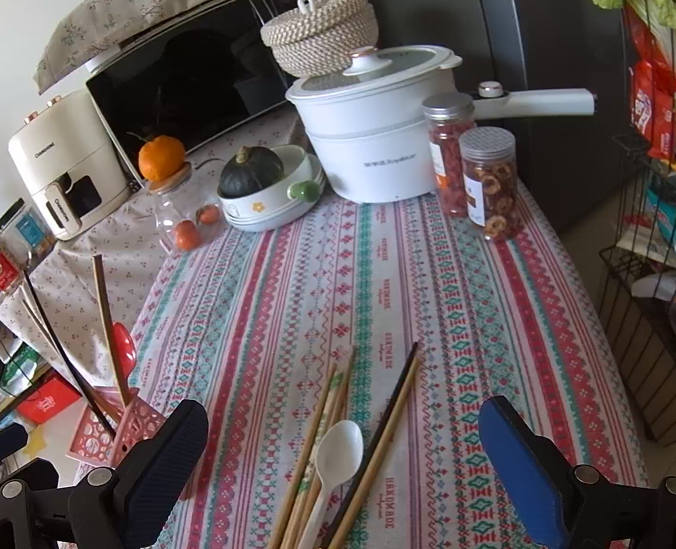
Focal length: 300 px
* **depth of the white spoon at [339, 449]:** 260 millimeters
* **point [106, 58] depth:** 450 millimeters
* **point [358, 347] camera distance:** 346 millimeters
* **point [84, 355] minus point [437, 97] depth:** 328 millimeters
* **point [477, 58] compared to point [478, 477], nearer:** point [478, 477]
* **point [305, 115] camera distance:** 441 millimeters
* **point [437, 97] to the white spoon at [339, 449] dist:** 380 millimeters
